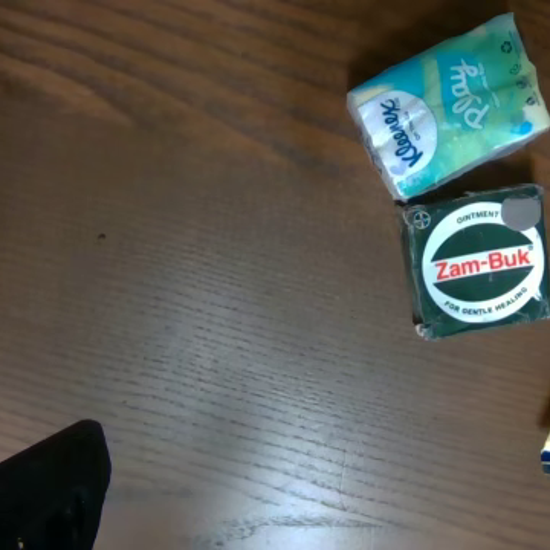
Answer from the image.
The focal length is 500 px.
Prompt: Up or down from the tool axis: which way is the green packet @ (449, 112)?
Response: Up

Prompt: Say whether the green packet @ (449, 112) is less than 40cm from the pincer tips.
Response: Yes

